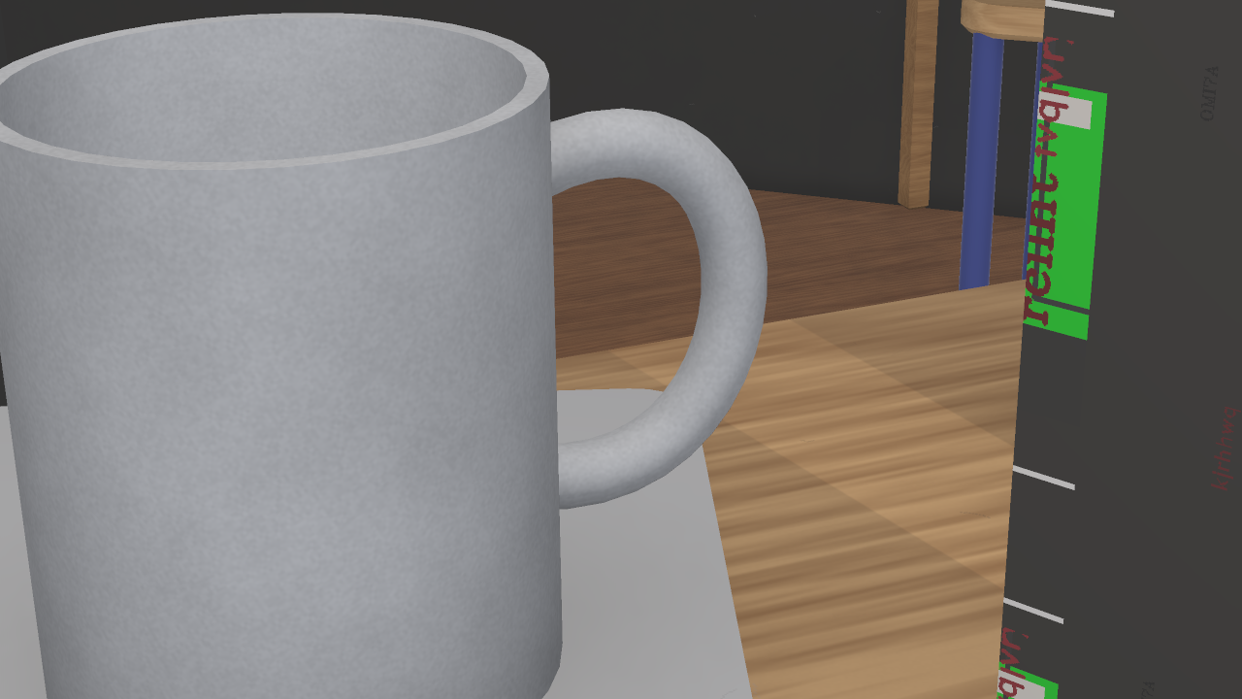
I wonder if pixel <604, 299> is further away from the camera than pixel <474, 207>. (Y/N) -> Y
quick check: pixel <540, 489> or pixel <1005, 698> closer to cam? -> pixel <1005, 698>
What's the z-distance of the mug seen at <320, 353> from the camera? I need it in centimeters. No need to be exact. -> 25 cm
